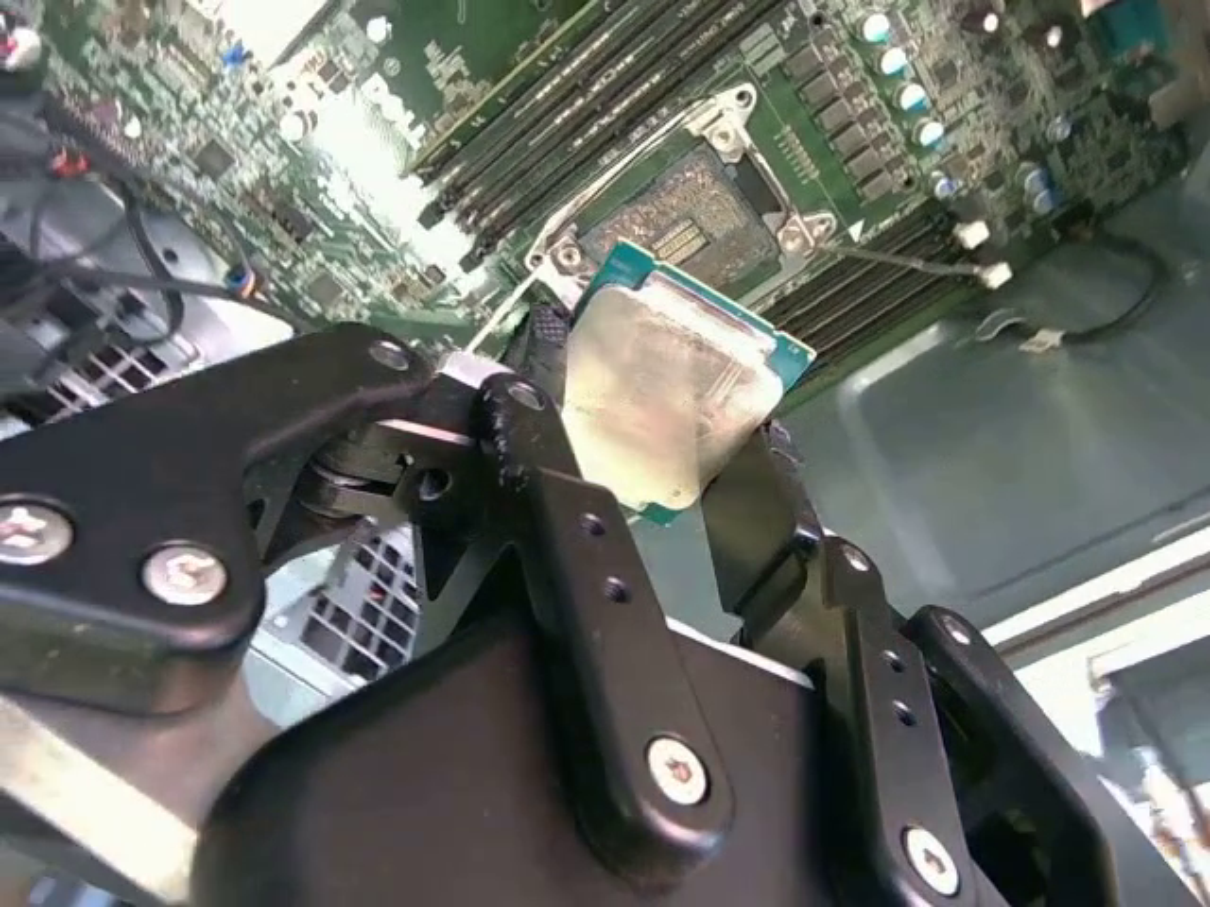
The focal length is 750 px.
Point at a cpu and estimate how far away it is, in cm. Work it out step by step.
Pixel: (675, 384)
Edge pixels: (566, 336), (743, 441)
Size in pixels = sqrt((743 - 566)^2 + (441 - 336)^2) = 206 px
True size ≈ 4.1 cm
Distance from the camera = focal length * true size / size in pixels = 750 * 4.1 / 206 = 14.9 cm
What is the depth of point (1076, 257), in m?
0.274
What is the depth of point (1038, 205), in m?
0.269
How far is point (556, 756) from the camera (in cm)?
6.6
